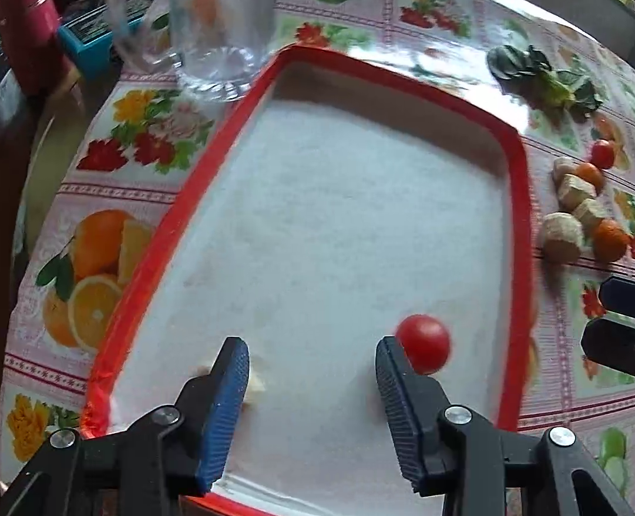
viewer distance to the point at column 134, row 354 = 163 mm
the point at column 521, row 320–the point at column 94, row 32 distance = 405 mm
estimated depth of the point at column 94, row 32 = 233 mm
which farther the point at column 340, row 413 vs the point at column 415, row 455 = the point at column 340, row 413
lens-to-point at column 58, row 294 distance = 174 mm
